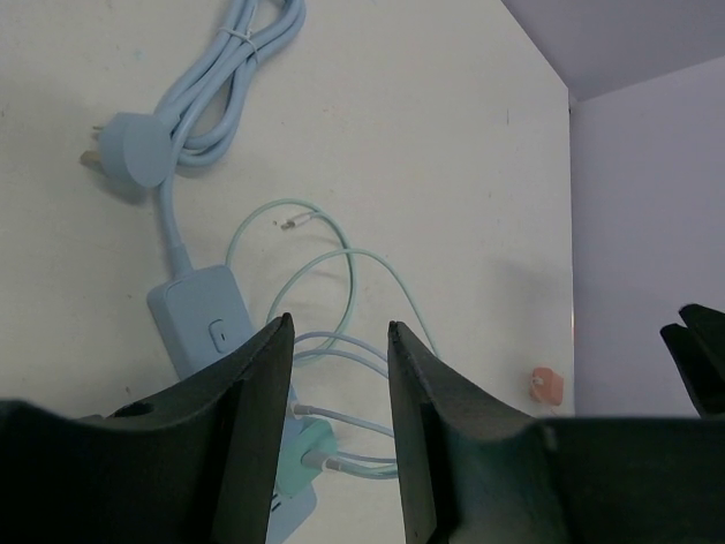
Which one is deeper in the image, the teal plug at 300,443 or the point at 548,385? Use a full sentence.

Seen from the camera, of the point at 548,385 and the teal plug at 300,443 the further one is the point at 548,385.

Hey, which is nearer the camera, the spot at 213,409 or the spot at 386,144? Use a full sentence.

In the depth comparison of the spot at 213,409 and the spot at 386,144, the closer one is the spot at 213,409.

Is distance camera to the spot at 110,406 smaller than 0.1 metres? True or false?

False.

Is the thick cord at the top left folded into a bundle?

Yes, the thick cord is looped and gathered into a bundle.

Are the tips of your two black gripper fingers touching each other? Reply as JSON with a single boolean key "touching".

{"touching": false}

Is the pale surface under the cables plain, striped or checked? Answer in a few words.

Plain, with no pattern

